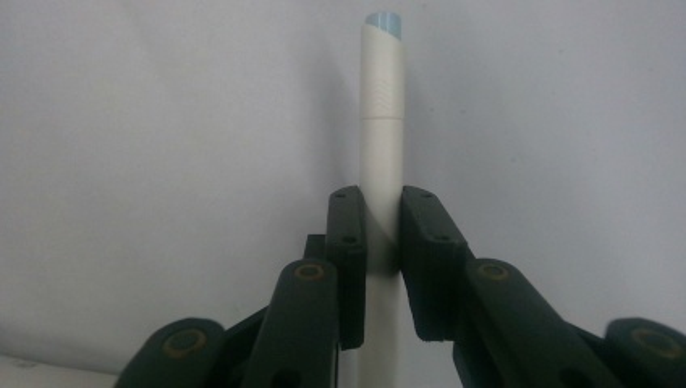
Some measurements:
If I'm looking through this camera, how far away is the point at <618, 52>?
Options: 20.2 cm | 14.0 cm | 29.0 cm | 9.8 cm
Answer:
14.0 cm
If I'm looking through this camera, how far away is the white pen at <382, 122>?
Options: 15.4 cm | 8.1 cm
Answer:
8.1 cm
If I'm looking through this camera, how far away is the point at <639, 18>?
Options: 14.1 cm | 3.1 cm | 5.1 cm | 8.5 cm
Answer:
14.1 cm
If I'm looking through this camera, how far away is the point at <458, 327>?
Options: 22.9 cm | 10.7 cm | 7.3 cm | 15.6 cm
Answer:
7.3 cm
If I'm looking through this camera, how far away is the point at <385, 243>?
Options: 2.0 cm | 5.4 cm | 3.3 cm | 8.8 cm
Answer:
8.8 cm
